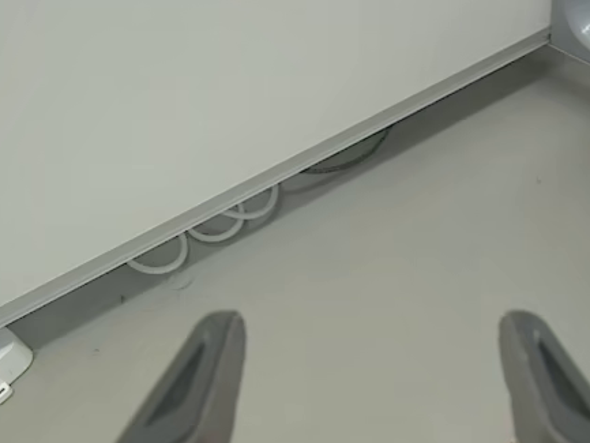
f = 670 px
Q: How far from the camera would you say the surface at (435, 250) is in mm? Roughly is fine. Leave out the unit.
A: 640
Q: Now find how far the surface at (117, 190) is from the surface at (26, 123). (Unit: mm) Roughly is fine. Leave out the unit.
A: 93
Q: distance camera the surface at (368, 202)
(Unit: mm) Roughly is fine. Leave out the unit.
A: 712
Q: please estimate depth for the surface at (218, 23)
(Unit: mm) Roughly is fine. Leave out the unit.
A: 555
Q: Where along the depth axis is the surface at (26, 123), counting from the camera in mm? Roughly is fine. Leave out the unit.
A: 532
